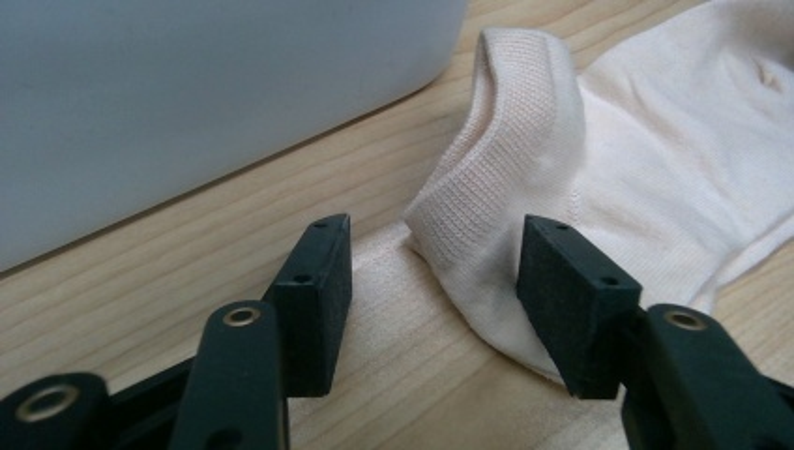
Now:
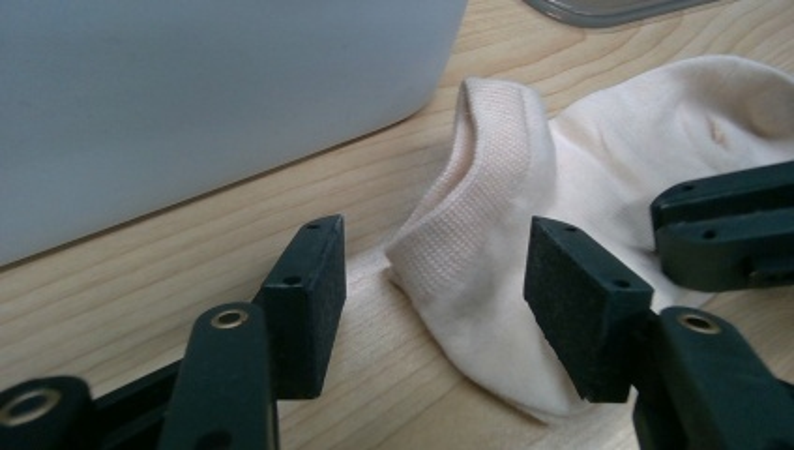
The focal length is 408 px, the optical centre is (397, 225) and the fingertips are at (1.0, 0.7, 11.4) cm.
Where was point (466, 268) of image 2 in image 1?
[487, 233]
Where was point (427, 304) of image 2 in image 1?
[447, 271]
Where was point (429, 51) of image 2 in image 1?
[443, 10]
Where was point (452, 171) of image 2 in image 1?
[471, 129]
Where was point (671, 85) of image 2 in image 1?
[717, 23]
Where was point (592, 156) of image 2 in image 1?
[624, 111]
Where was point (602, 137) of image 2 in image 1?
[634, 89]
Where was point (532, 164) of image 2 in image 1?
[558, 118]
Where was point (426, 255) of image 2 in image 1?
[444, 220]
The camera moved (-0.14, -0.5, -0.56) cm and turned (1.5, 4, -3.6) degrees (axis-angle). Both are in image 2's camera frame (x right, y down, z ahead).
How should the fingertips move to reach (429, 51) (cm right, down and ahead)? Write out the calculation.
Match in image 1: (443, 10)
Lens distortion: small
Without the rotation = (443, 10) rotated by (-1.5, -4, 3.6) degrees = (427, 27)
Parallax in y = 27 - 51 = -24 px
Pixels from centre = 27 - 225 = -198 px
Depth = (focal length × move down - pixels from centre × move ahead) / parallax = (408 × (-0.5) - (-198) × (-0.56)) / (-24) = (-204 - 110.88) / (-24) = -314.88 / (-24) = 13.1 cm
Right of the camera = (x - centre x) × depth / focal length = (429 - 397) × 13.1 / 408 = 1.0 cm
Down from the camera = (y - centre y) × depth / focal length = (51 - 225) × 13.1 / 408 = -5.6 cm
From the fingertips = (right, down, depth) - fingertips = (1.0, -5.6, 13.1) - (1.0, 0.7, 11.4) = (0.0, -6.3, 1.7) cm
Would the fingertips close on that exact spot? no
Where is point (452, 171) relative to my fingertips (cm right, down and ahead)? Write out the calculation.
Match in image 1: (471, 129)
Lens distortion: small
Without the rotation = (471, 129) rotated by (-1.5, -4, 3.6) degrees = (447, 145)
Parallax in y = 145 - 171 = -26 px
Pixels from centre = 145 - 225 = -80 px
Depth = (focal length × move down - pixels from centre × move ahead) / parallax = (408 × (-0.5) - (-80) × (-0.56)) / (-26) = (-204 - 44.8) / (-26) = -248.8 / (-26) = 9.6 cm
Right of the camera = (x - centre x) × depth / focal length = (452 - 397) × 9.6 / 408 = 1.3 cm
Down from the camera = (y - centre y) × depth / focal length = (171 - 225) × 9.6 / 408 = -1.3 cm
From the fingertips = (right, down, depth) - fingertips = (1.3, -1.3, 9.6) - (1.0, 0.7, 11.4) = (0.3, -2.0, -1.8) cm
Would the fingertips close on that exact spot? no
